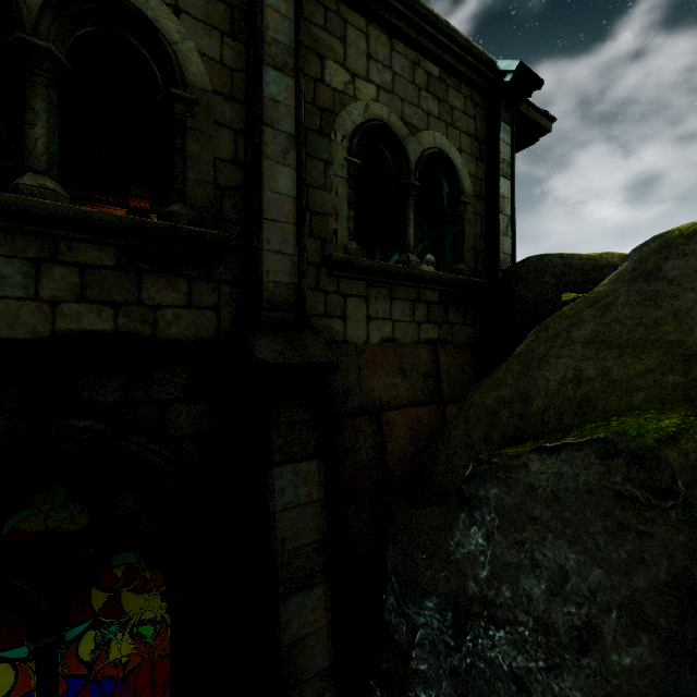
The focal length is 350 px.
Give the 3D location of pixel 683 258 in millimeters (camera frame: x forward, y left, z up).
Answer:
(2779, -2671, 717)

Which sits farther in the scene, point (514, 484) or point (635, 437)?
point (514, 484)

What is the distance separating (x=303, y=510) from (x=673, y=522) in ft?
8.48

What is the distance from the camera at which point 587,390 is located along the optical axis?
2980mm

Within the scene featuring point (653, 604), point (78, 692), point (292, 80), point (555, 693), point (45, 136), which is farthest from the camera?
point (78, 692)

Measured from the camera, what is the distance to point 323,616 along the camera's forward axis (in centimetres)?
314

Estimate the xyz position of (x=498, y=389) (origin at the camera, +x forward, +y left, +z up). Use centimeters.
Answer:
(382, -164, -45)

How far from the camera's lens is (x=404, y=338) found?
15.1 feet

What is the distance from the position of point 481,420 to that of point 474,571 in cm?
147

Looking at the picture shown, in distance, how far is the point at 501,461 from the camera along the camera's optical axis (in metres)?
2.85

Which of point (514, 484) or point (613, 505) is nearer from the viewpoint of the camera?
point (613, 505)

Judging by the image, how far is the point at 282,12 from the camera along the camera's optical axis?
3.48m

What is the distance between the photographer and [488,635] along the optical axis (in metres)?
2.65

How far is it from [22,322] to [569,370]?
4443 millimetres

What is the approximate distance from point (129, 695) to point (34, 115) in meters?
7.48

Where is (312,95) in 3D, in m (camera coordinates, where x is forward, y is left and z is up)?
(3.84, 0.40, 2.79)

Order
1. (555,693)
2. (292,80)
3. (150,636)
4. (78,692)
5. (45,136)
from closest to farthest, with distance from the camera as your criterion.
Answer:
(555,693)
(45,136)
(292,80)
(78,692)
(150,636)

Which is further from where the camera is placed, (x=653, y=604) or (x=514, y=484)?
(x=514, y=484)

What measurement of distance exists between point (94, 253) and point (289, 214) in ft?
5.63

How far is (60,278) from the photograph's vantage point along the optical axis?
263cm

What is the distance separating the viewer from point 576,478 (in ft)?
7.86

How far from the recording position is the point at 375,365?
170 inches

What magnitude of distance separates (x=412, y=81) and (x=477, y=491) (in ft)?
16.8
